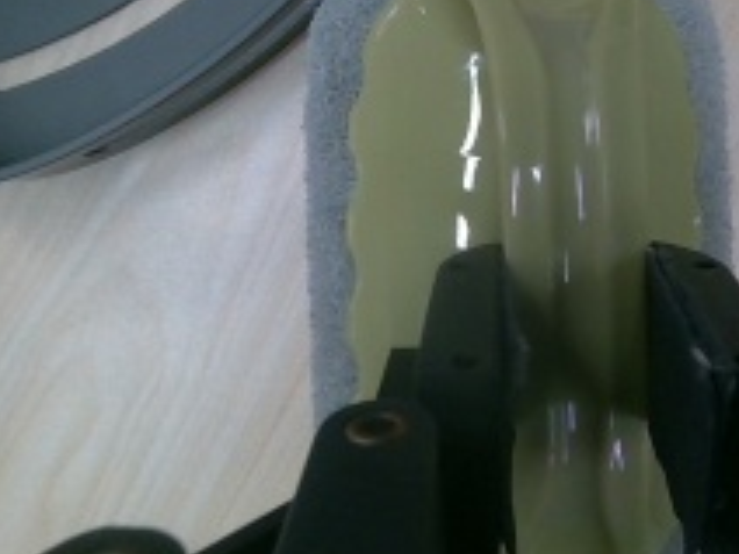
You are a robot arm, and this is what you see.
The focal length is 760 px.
The spot at pixel 719,277 appears at a camera distance of 3.5 inches.
In camera coordinates, the spot at pixel 325,95 has a depth of 5.3 inches.
As the crow flies, the spot at pixel 325,95 to the spot at pixel 590,189 is 2.1 inches.
The distance from the spot at pixel 719,277 to the spot at pixel 542,238 is 1.0 inches.
The scene depth at the spot at pixel 625,378 is 4.1 inches.
Measured point to point, the spot at pixel 622,64 and the spot at pixel 625,378 are 1.9 inches apart.
In camera coordinates, the spot at pixel 542,238 has a depth of 4.0 inches.
The estimated depth of the spot at pixel 622,64 from the camera is 4.3 inches.
